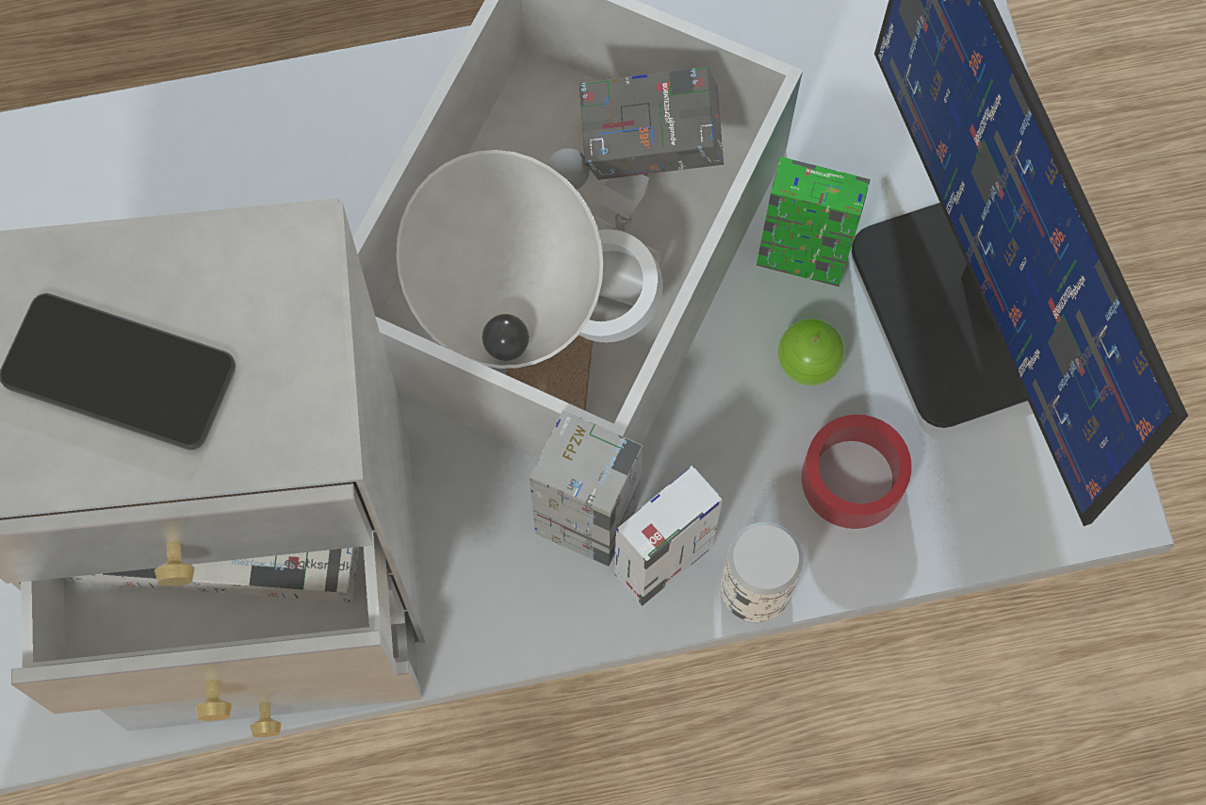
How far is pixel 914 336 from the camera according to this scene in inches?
77.18

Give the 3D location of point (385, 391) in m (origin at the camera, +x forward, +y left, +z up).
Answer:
(1.677, 0.181, 0.009)

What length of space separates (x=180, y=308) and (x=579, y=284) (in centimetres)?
51.3

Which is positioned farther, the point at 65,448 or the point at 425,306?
the point at 425,306

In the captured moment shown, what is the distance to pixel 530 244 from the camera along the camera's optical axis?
185.1 centimetres

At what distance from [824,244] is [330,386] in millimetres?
668

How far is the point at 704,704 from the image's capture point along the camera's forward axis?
260.3 cm

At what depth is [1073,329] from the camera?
1693 mm

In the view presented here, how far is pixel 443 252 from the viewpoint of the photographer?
1.866 m

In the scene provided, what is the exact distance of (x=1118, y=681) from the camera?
102.94 inches

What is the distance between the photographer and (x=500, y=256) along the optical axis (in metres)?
1.863

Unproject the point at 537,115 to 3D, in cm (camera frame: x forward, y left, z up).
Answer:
(204.2, 6.6, 29.1)

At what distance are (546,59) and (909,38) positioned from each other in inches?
15.58

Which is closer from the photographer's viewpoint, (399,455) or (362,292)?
(362,292)

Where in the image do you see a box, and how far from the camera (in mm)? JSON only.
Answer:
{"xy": [585, 486], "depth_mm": 1724}

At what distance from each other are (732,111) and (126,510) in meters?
0.849

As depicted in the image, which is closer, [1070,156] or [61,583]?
[61,583]

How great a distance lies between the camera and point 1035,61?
2.902m
